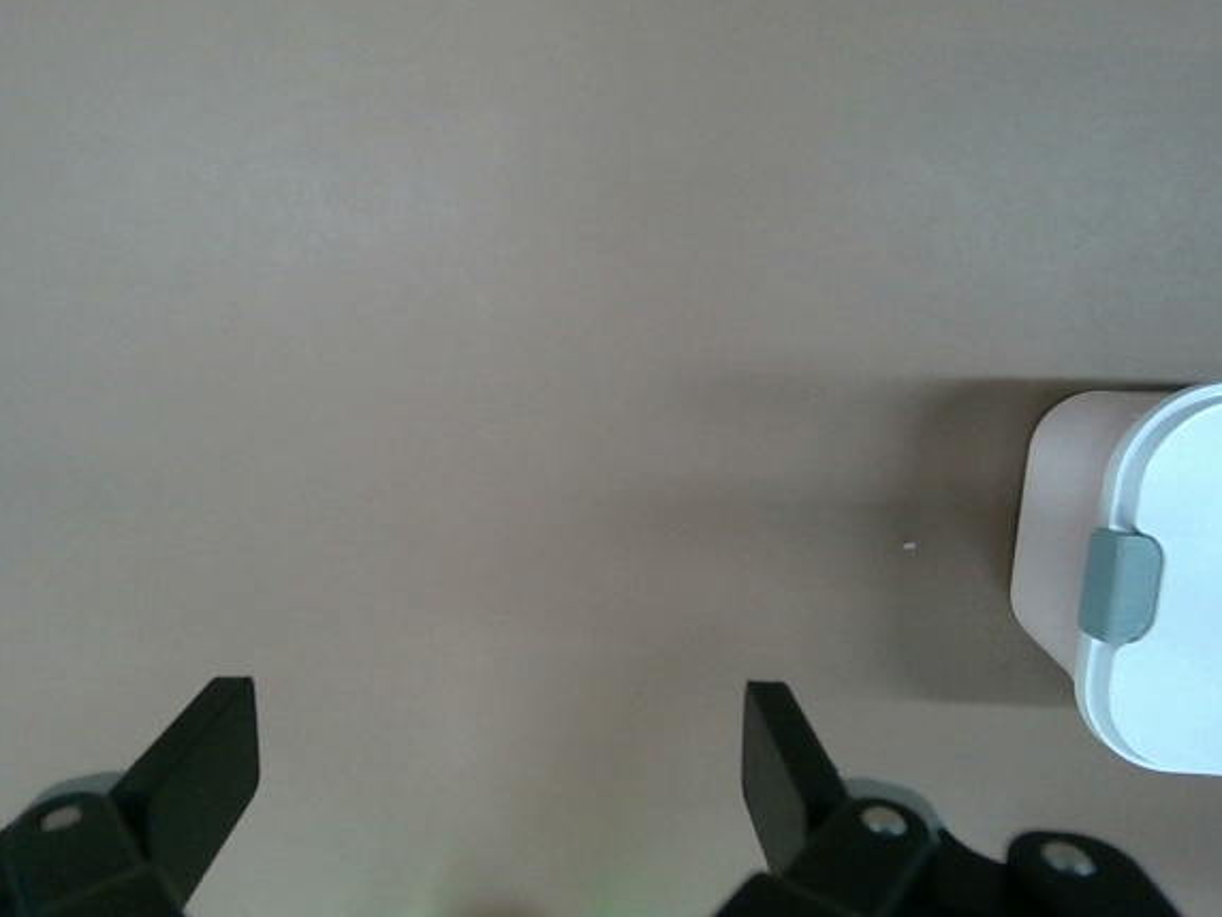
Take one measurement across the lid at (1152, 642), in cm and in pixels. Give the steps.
Real span ≈ 21.6 cm
Opposite edges: (1152, 411), (1152, 768)
Span in pixels = 768 - 411 = 357 px
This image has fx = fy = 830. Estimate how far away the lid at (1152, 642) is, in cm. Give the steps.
Depth = focal length × real span / span in pixels = 830 × 21.6 / 357 = 50.2 cm
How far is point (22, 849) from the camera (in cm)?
9.9
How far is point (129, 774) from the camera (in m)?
0.118
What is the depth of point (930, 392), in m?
0.614
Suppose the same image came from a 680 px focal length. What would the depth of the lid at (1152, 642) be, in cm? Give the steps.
Depth = focal length × real span / span in pixels = 680 × 21.6 / 357 = 41.1 cm
